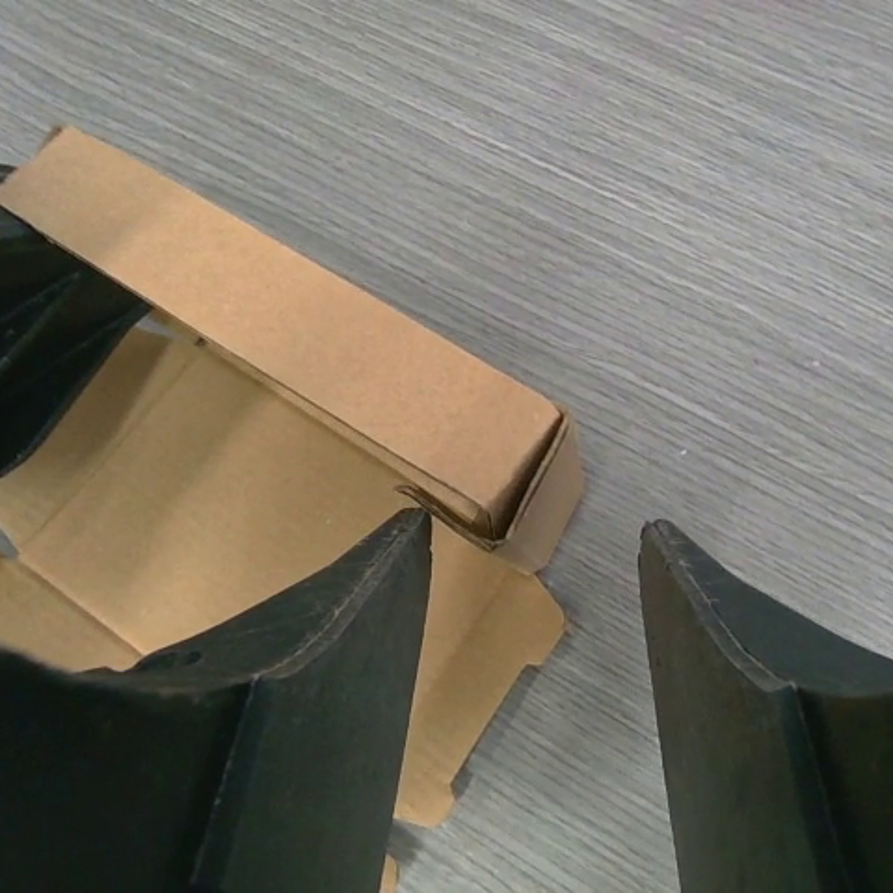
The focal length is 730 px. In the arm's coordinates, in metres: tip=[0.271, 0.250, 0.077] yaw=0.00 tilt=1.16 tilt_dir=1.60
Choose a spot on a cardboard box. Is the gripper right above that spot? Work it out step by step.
Cardboard box: at (239, 447)
Spot straight below the gripper: (532, 533)
Offset right in the image: about -0.095 m
Offset up in the image: about 0.037 m
Image right, in the arm's axes = (cos(yaw), sin(yaw)) = (cos(0.00), sin(0.00)) = (1.000, 0.000)
Image up, in the arm's axes = (-sin(yaw), cos(yaw)) = (0.000, 1.000)
Move = offset right * image right + offset up * image up = -0.095 * (1.000, 0.000) + 0.037 * (0.000, 1.000) = (-0.095, 0.037) m
Goal = tip + move = (0.271, 0.250) + (-0.095, 0.037) = (0.176, 0.287) m
Distance to move = sqrt((-0.095)^2 + 0.037^2) = 0.102 m
Lined up (within 0.02 m)? 0.102 >= 0.02, so no
